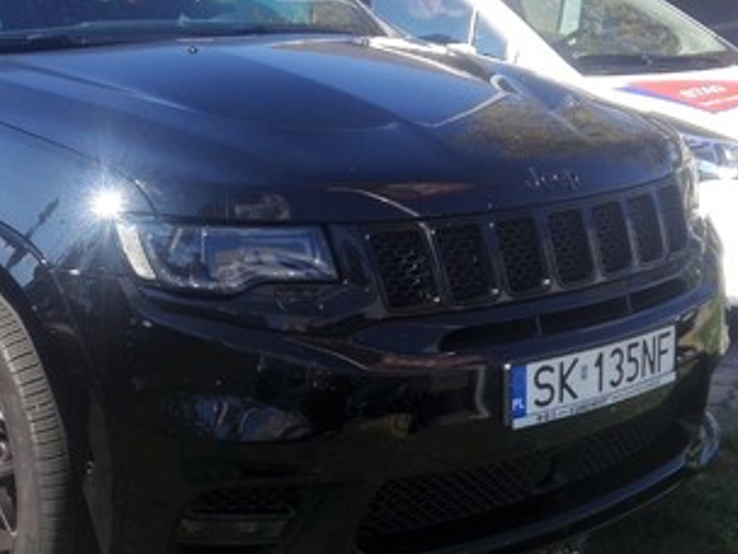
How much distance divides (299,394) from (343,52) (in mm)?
1374

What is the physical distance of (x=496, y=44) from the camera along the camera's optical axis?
6254mm

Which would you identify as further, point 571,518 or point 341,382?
point 571,518

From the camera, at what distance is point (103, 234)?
2.43 meters

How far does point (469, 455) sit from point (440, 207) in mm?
507

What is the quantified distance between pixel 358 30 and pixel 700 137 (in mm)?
2139

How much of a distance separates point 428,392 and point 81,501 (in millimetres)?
779

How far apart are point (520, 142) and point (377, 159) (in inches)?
15.9

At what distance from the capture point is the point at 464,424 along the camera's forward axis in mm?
2512

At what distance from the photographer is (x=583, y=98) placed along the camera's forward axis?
3.37m

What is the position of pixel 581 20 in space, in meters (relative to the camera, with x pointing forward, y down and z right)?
(6.48, -1.33, 1.09)

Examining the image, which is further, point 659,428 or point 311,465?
point 659,428

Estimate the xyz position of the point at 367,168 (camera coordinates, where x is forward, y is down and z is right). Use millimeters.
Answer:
(2559, -224, -4)

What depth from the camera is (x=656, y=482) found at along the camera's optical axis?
10.1 ft

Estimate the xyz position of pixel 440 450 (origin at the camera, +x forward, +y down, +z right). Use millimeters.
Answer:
(2512, 347, 140)

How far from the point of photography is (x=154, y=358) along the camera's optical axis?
7.78 ft

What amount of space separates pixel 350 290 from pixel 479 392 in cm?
33

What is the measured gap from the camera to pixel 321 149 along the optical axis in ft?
8.51

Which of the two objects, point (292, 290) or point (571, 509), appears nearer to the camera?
point (292, 290)

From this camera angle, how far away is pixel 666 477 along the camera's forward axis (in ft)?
10.2

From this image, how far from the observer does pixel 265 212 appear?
2.43 metres
